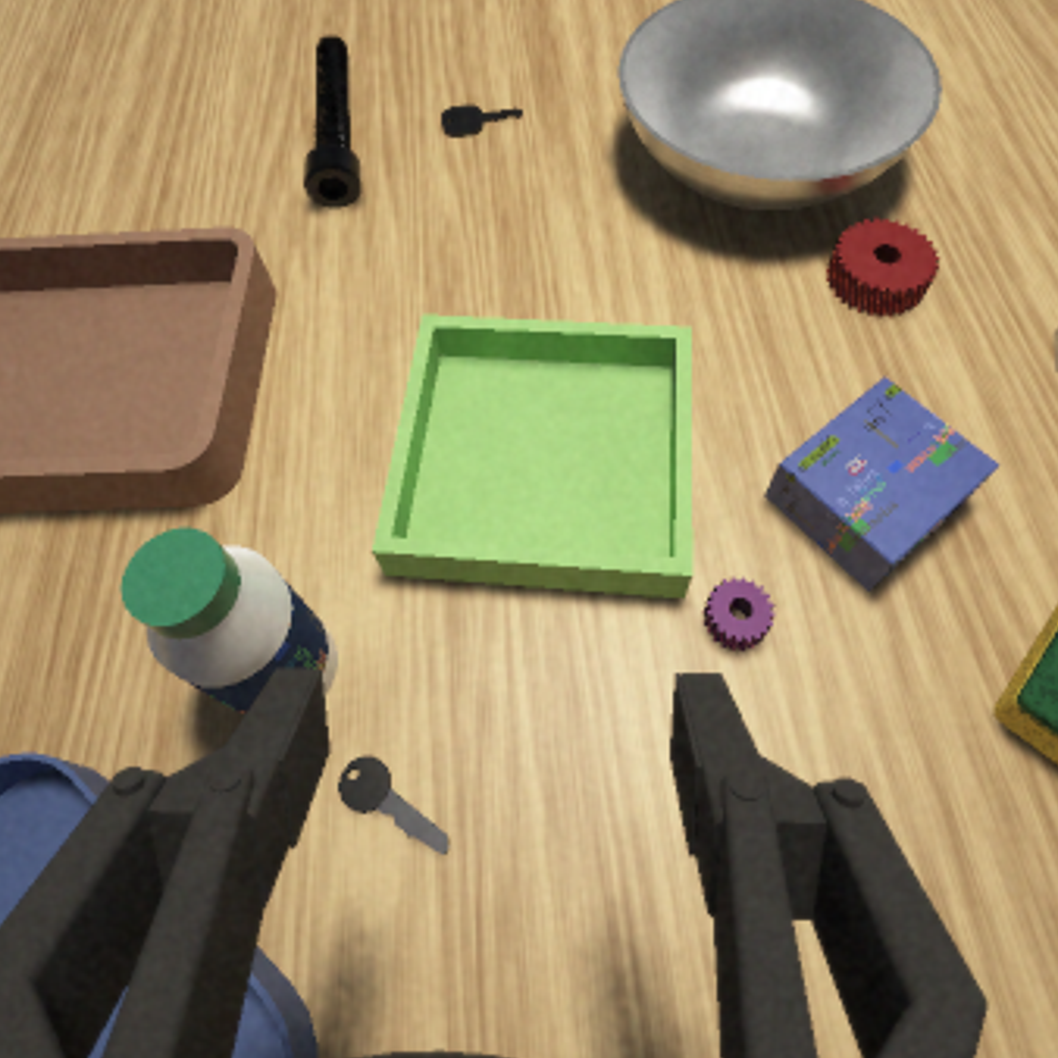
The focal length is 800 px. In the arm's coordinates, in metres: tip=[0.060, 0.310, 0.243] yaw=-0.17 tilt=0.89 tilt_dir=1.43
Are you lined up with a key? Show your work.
Key: at (386, 802)
Spot straight below the gripper: (534, 805)
Gap right in the image ≈ -0.054 m
Gap up in the image ≈ 0.000 m
Image right, in the arm's axes = (cos(yaw), sin(yaw)) = (cos(-0.17), sin(-0.17)) = (0.986, -0.169)
Image up, in the arm's axes = (-sin(yaw), cos(yaw)) = (0.169, 0.986)
Move = gap right * image right + gap up * image up = -0.054 * (0.986, -0.169) + 0.000 * (0.169, 0.986) = (-0.053, 0.009) m
Goal = tip + move = (0.060, 0.310) + (-0.053, 0.009) = (0.007, 0.319) m
Length of the move = sqrt((-0.053)^2 + 0.009^2) = 0.054 m
Lined up (within 0.02 m)? 0.054 >= 0.02, so no
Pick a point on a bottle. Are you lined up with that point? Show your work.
Bottle: at (223, 618)
Spot straight below the gripper: (534, 805)
Gap right in the image ≈ -0.089 m
Gap up in the image ≈ 0.040 m
Image right, in the arm's axes = (cos(yaw), sin(yaw)) = (cos(-0.17), sin(-0.17)) = (0.986, -0.169)
Image up, in the arm's axes = (-sin(yaw), cos(yaw)) = (0.169, 0.986)
Move = gap right * image right + gap up * image up = -0.089 * (0.986, -0.169) + 0.040 * (0.169, 0.986) = (-0.081, 0.054) m
Goal = tip + move = (0.060, 0.310) + (-0.081, 0.054) = (-0.021, 0.364) m
Length of the move = sqrt((-0.081)^2 + 0.054^2) = 0.097 m
Lined up (within 0.02 m)? 0.097 >= 0.02, so no
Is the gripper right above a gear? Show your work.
Gear: at (743, 602)
Spot straight below the gripper: (534, 805)
Gap right in the image ≈ 0.081 m
Gap up in the image ≈ 0.072 m
Image right, in the arm's axes = (cos(yaw), sin(yaw)) = (cos(-0.17), sin(-0.17)) = (0.986, -0.169)
Image up, in the arm's axes = (-sin(yaw), cos(yaw)) = (0.169, 0.986)
Move = gap right * image right + gap up * image up = 0.081 * (0.986, -0.169) + 0.072 * (0.169, 0.986) = (0.092, 0.057) m
Goal = tip + move = (0.060, 0.310) + (0.092, 0.057) = (0.152, 0.367) m
Length of the move = sqrt(0.092^2 + 0.057^2) = 0.108 m
Lined up (within 0.02 m)? 0.108 >= 0.02, so no
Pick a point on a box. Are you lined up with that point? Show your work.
Box: at (878, 480)
Spot straight below the gripper: (534, 805)
Gap right in the image ≈ 0.135 m
Gap up in the image ≈ 0.114 m
Image right, in the arm's axes = (cos(yaw), sin(yaw)) = (cos(-0.17), sin(-0.17)) = (0.986, -0.169)
Image up, in the arm's axes = (-sin(yaw), cos(yaw)) = (0.169, 0.986)
Move = gap right * image right + gap up * image up = 0.135 * (0.986, -0.169) + 0.114 * (0.169, 0.986) = (0.152, 0.090) m
Goal = tip + move = (0.060, 0.310) + (0.152, 0.090) = (0.212, 0.400) m
Length of the move = sqrt(0.152^2 + 0.090^2) = 0.177 m
Lined up (within 0.02 m)? 0.177 >= 0.02, so no
